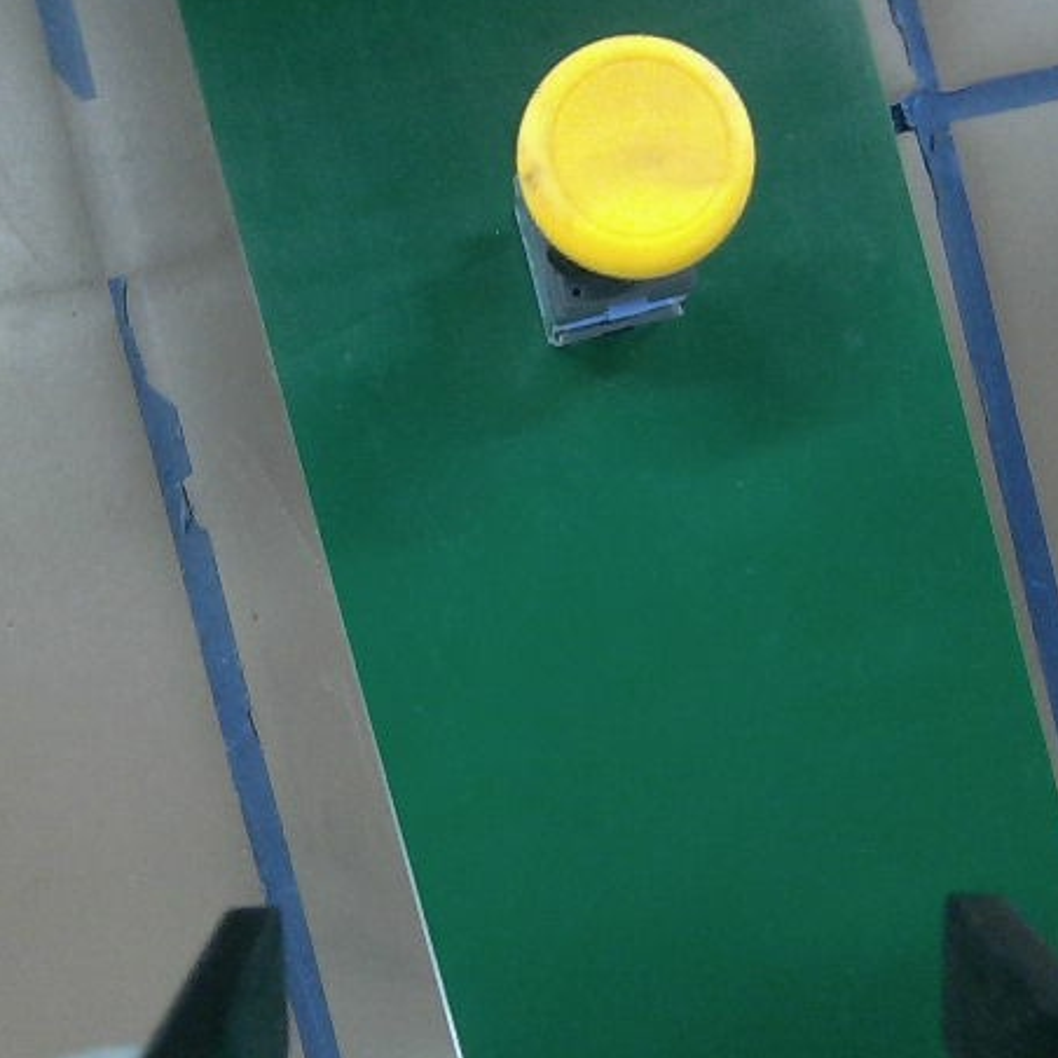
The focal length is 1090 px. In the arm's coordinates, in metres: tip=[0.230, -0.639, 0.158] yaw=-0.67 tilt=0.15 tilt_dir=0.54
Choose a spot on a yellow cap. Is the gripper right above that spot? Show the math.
Yellow cap: pixel (633, 141)
Where the gripper would land: (560, 800)
Gap right in the picture: about 0.012 m
Gap up in the picture: about 0.128 m
Picture right, in the arm's axes = (cos(yaw), sin(yaw)) = (cos(-0.67), sin(-0.67)) = (0.784, -0.621)
Picture up, in the arm's axes = (-sin(yaw), cos(yaw)) = (0.621, 0.784)
Move = gap right * picture right + gap up * picture up = 0.012 * (0.784, -0.621) + 0.128 * (0.621, 0.784) = (0.089, 0.093) m
New position = tip + move = (0.230, -0.639) + (0.089, 0.093) = (0.319, -0.546) m
Distance to move = sqrt(0.089^2 + 0.093^2) = 0.129 m
Lined up (within 0.02 m)? 0.129 >= 0.02, so no
